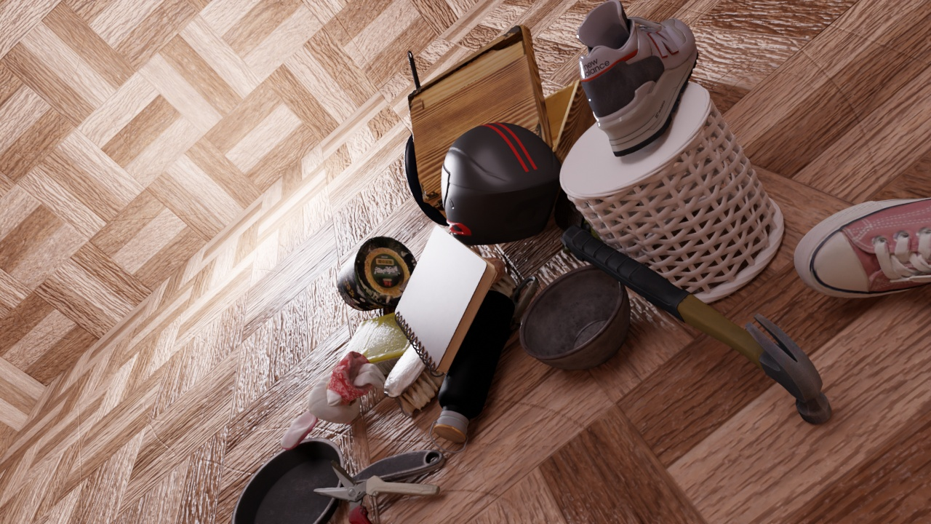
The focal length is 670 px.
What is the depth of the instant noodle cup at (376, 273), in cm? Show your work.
Edges: (392, 238), (357, 310)
True size parallel to the image plane ≈ 15.2 cm
Size in the image = √((392 − 357)² + (310 − 238)²) = 80 px
Distance from the camera = focal length × true size / size in the image = 670 × 15.2 / 80 = 127.3 cm
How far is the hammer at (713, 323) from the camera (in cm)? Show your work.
Edges: (572, 225), (831, 411)
True size parallel to the image plane ≈ 31.9 cm
Size in the image = √((831 − 572)² + (411 − 225)²) = 319 px
Distance from the camera = focal length × true size / size in the image = 670 × 31.9 / 319 = 67.0 cm
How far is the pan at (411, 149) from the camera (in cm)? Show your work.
Edges: (408, 51), (443, 226)
True size parallel to the image plane ≈ 34.9 cm
Size in the image = √((443 − 408)² + (226 − 51)²) = 178 px
Distance from the camera = focal length × true size / size in the image = 670 × 34.9 / 178 = 131.4 cm
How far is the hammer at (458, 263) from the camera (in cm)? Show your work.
Edges: (407, 284), (513, 283)
True size parallel to the image plane ≈ 16.5 cm
Size in the image = √((513 − 407)² + (284 − 283)²) = 106 px
Distance from the camera = focal length × true size / size in the image = 670 × 16.5 / 106 = 104.3 cm
